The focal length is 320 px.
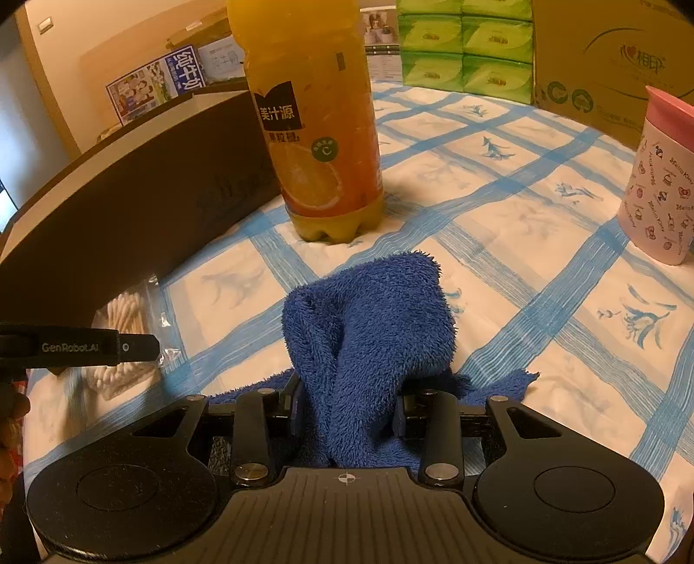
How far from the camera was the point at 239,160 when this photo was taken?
27.2 cm

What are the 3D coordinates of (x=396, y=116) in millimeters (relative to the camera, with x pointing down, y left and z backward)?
(-276, -75, -430)

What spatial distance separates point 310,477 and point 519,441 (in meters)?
0.048

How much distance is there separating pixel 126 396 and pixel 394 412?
0.667ft

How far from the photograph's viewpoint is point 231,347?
0.208 meters

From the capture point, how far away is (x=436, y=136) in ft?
1.207

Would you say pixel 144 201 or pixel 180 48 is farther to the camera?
pixel 180 48

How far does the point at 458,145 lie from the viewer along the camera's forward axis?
343mm

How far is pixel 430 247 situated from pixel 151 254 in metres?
0.237

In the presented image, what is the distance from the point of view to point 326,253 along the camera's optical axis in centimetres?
25.3

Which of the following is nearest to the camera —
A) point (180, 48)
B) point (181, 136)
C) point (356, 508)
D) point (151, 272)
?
point (356, 508)

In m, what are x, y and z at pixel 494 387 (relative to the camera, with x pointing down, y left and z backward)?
(0.041, -0.070, -0.138)

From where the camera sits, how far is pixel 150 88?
65.4 centimetres

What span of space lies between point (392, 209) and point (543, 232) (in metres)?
0.132

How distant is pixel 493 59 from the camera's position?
41.6cm

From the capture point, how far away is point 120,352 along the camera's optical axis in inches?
6.57

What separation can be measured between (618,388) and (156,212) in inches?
14.28

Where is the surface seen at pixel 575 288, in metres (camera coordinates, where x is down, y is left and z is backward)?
(-0.008, -0.161, -0.188)

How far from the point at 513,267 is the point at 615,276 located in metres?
0.090

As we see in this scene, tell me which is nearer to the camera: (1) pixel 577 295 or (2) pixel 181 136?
(1) pixel 577 295

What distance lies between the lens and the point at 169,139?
8.39 inches

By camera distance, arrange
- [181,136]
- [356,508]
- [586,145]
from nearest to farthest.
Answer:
1. [356,508]
2. [181,136]
3. [586,145]

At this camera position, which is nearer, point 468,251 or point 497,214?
point 468,251
